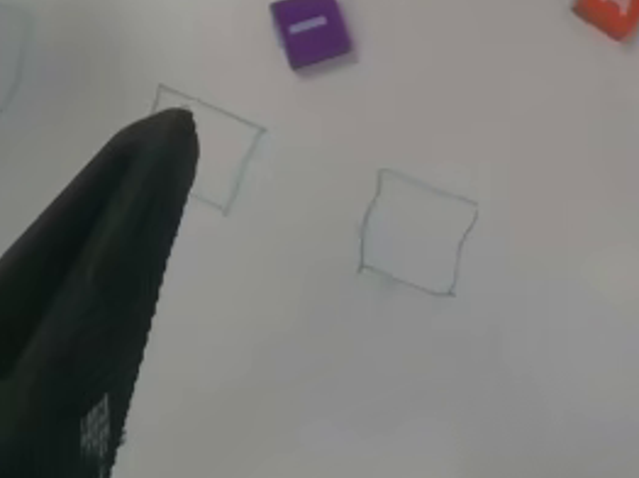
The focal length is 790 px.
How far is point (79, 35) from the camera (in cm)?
37.0
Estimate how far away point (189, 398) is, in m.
0.360
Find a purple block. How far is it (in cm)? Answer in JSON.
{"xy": [310, 20], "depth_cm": 36.7}
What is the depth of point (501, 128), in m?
0.388
